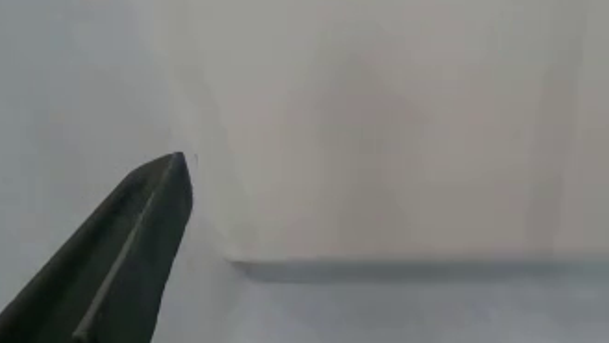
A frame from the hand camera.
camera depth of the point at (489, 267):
32.8 in
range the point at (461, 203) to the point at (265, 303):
13.1 in
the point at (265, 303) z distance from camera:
34.2 in
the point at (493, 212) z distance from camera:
27.6 in
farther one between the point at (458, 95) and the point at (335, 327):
the point at (335, 327)
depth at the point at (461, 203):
27.4 in
